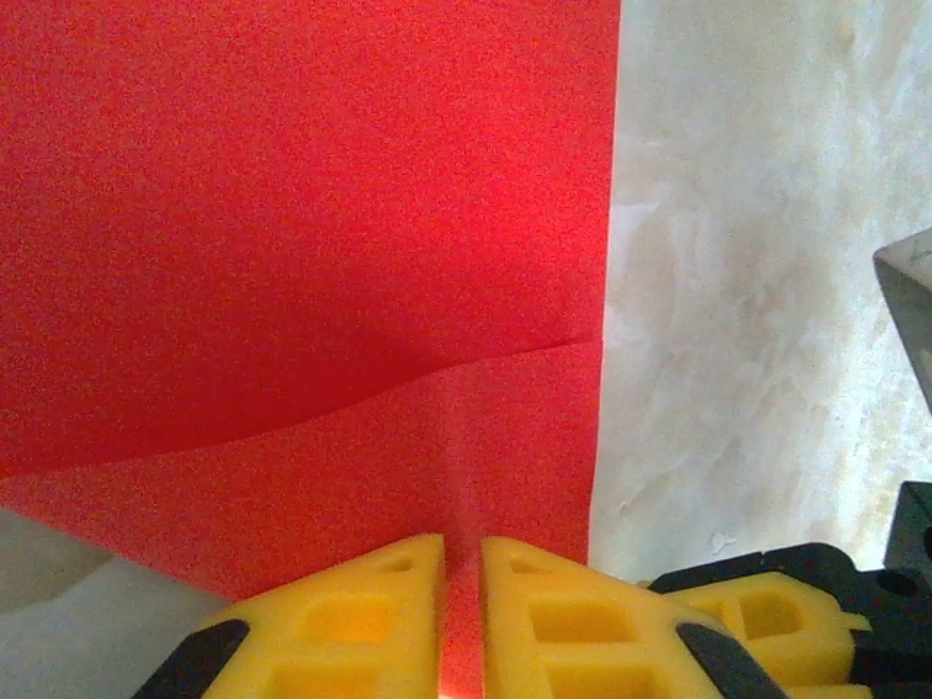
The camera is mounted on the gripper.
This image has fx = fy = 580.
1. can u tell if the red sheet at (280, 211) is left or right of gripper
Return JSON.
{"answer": "left"}
